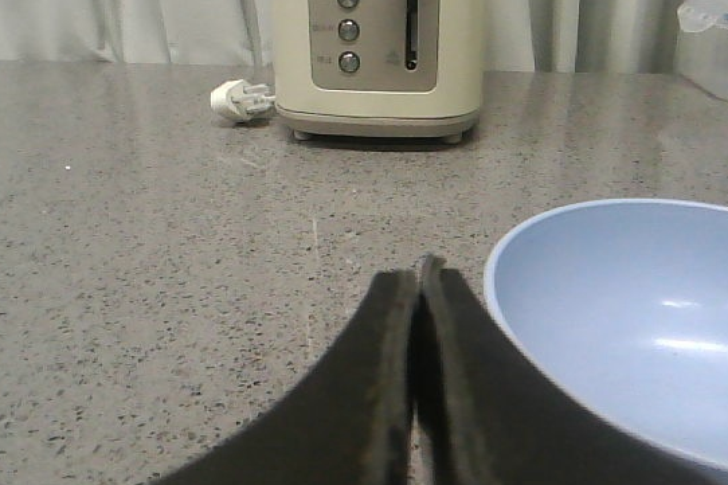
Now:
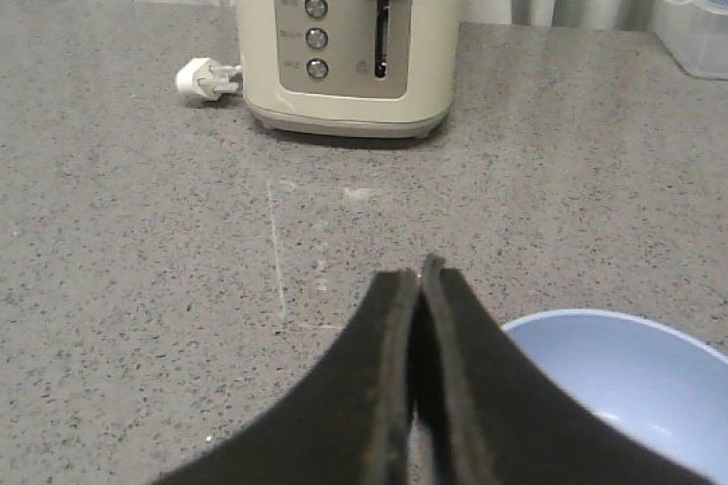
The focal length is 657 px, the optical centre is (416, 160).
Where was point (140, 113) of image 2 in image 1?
[174, 132]
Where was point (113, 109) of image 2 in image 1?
[148, 130]
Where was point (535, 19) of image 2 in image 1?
[558, 67]
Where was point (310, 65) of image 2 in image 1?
[342, 58]
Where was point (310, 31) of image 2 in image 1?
[342, 23]
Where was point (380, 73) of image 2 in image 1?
[410, 64]
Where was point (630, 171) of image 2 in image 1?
[672, 163]
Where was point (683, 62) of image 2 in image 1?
[711, 88]
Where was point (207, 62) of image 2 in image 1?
[241, 83]
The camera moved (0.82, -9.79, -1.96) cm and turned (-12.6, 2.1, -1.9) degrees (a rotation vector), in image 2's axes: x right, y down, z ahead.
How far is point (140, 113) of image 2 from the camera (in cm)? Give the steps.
In image 1: (174, 132)
Lens distortion: small
Corrected for the turn = (174, 132) rotated by (12.6, -2.1, 1.9) degrees = (140, -27)
Disparity in y = -27 - 113 = -140 px
Pixels from centre = -27 - 160 = -187 px
Depth = (focal length × move down - pixels from centre × move ahead) / disparity = (657 × (-9.79) - (-187) × (-1.96)) / (-140) = (-6432.03 - 366.52) / (-140) = -6798.55 / (-140) = 48.6 cm
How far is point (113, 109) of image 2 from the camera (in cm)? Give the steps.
In image 1: (148, 130)
Lens distortion: small
Corrected for the turn = (148, 130) rotated by (12.6, -2.1, 1.9) degrees = (112, -30)
Disparity in y = -30 - 109 = -139 px
Pixels from centre = -30 - 160 = -190 px
Depth = (focal length × move down - pixels from centre × move ahead) / disparity = (657 × (-9.79) - (-190) × (-1.96)) / (-139) = (-6432.03 - 372.4) / (-139) = -6804.43 / (-139) = 49.0 cm
